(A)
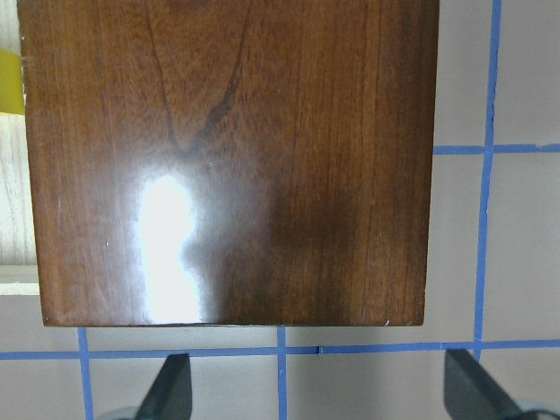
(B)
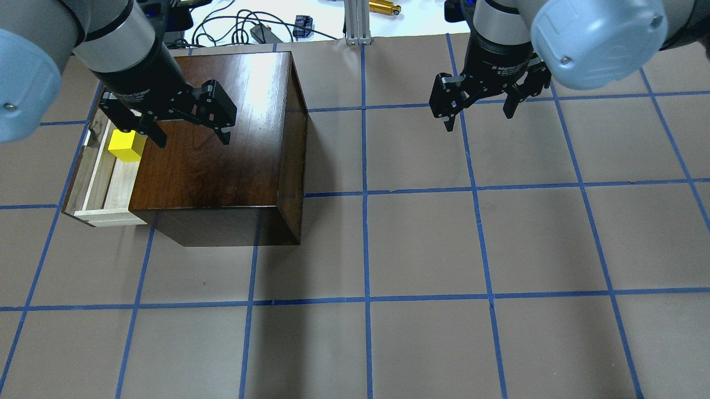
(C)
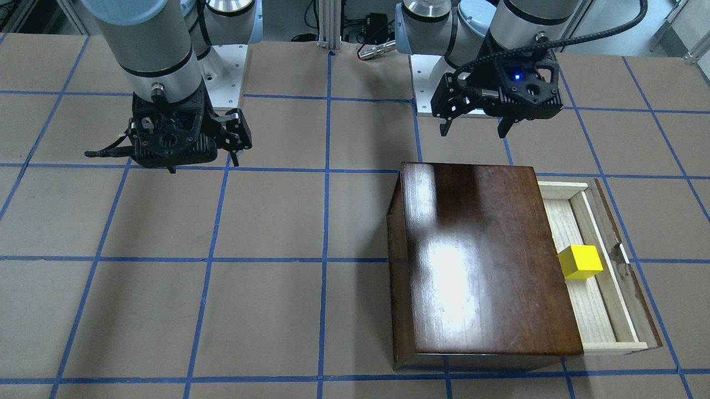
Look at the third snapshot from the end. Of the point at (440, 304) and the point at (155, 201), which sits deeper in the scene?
point at (440, 304)
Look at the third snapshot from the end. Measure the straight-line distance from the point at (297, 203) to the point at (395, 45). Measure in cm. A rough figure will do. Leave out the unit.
12
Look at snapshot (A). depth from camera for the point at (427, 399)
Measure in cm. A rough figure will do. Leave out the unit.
53
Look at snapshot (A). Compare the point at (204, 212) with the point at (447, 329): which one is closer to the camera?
point at (204, 212)
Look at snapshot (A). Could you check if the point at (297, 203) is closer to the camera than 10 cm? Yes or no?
No.
